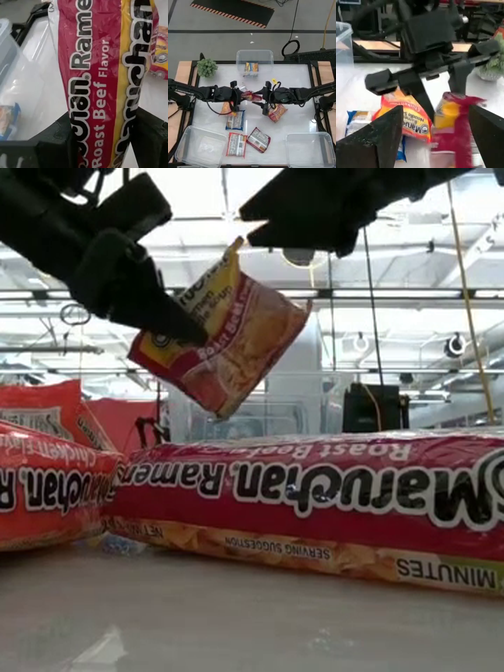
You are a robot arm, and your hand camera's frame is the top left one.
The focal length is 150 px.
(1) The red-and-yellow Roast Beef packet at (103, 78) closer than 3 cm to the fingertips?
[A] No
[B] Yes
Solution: [A] No
